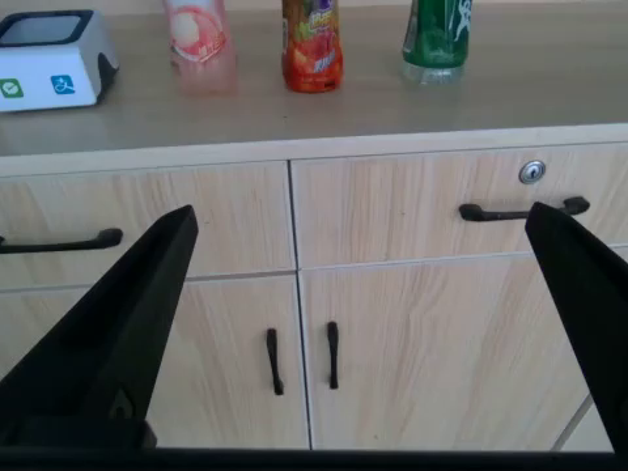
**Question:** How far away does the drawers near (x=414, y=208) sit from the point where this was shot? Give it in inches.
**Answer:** 15.0 in

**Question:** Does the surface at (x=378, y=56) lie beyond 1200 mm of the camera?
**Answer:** No

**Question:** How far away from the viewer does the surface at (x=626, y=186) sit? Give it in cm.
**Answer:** 37.7 cm

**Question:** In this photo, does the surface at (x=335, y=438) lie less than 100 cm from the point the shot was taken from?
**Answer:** Yes

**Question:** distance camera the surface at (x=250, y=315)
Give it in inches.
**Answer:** 18.9 in

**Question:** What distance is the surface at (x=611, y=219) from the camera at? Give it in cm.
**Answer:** 40.4 cm

